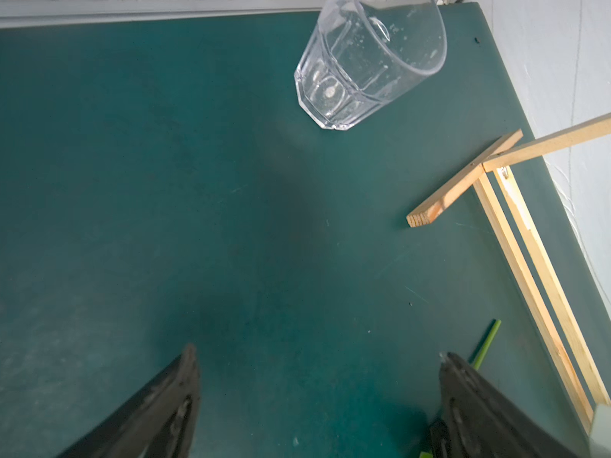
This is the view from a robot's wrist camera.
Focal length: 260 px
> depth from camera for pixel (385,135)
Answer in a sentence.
It's about 21.6 cm away.
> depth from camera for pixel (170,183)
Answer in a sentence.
It's about 15.2 cm away.
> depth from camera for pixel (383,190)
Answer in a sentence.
It's about 20.6 cm away.
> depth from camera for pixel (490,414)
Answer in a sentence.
It's about 6.6 cm away.
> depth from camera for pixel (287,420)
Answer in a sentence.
It's about 16.1 cm away.
